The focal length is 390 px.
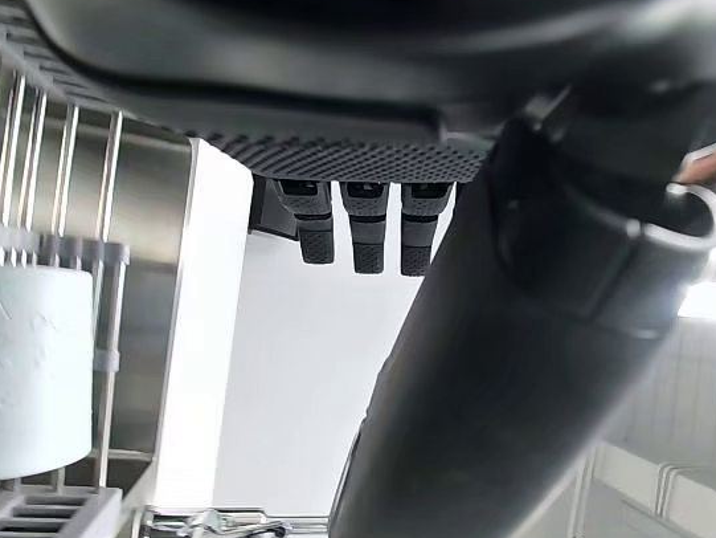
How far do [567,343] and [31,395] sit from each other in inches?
11.52

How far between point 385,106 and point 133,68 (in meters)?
0.030

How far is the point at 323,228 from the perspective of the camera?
156 mm

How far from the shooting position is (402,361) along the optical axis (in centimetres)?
6.2

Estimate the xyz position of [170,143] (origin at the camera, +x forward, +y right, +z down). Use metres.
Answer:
(0.486, -0.213, -0.142)

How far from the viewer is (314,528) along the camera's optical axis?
0.474 m

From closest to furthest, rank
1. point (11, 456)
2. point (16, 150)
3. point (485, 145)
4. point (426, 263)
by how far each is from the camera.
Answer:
point (485, 145)
point (426, 263)
point (11, 456)
point (16, 150)

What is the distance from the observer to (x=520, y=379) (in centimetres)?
5.0

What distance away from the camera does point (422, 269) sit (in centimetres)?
18.7

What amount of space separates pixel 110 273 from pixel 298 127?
364 millimetres

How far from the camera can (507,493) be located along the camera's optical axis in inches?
2.31

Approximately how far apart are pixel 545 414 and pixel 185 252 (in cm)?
49.9

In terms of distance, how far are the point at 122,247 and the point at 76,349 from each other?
0.117 m

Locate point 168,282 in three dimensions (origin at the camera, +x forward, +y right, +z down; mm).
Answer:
(481, -219, 17)

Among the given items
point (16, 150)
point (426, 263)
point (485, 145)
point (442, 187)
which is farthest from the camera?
point (16, 150)

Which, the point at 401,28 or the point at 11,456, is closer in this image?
the point at 401,28

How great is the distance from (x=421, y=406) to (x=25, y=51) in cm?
30.3

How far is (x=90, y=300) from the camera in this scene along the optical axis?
286 mm

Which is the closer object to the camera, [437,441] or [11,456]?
[437,441]

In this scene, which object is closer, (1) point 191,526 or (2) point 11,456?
(2) point 11,456

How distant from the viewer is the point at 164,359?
0.477 metres

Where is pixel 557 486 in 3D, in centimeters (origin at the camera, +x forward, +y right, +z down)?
(5.9, 3.2, 3.5)

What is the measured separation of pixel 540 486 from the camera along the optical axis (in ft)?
0.189
